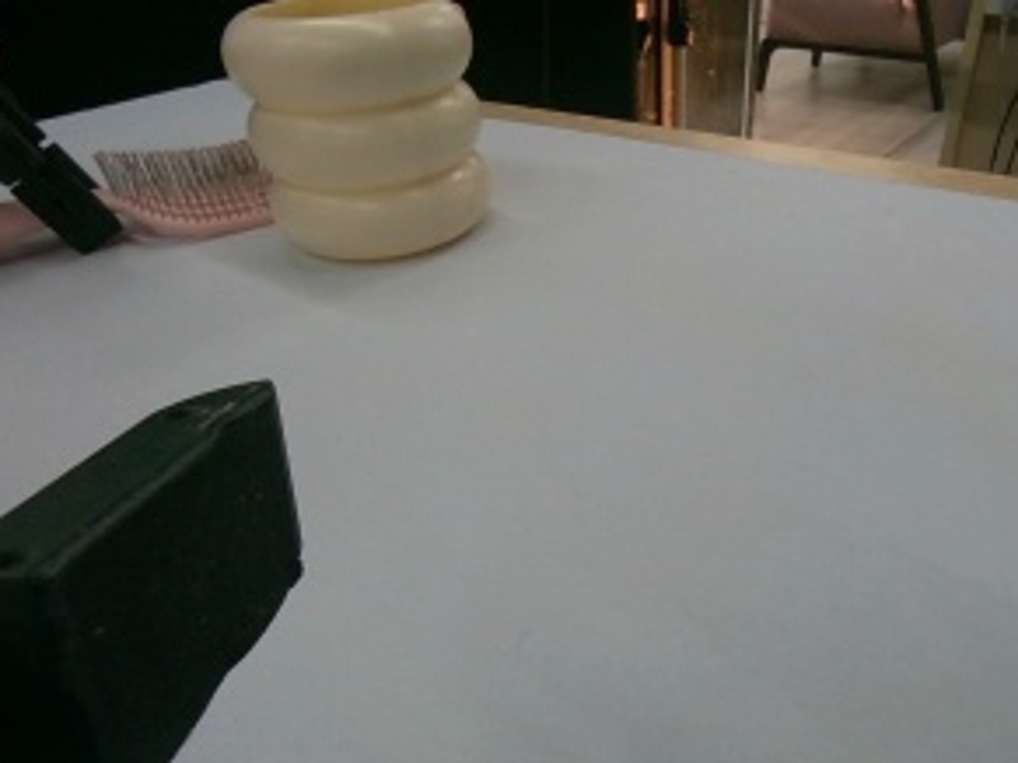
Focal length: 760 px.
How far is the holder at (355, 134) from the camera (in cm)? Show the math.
Real span ≈ 9.9 cm
Opposite edges: (249, 142), (481, 109)
Apparent span = √((481 − 249)² + (142 − 109)²) = 234 px
Distance = focal length × real span / apparent span = 760 × 9.9 / 234 = 32.2 cm
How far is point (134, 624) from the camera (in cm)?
6.3
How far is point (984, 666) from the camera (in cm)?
16.0
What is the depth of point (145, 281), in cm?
33.9
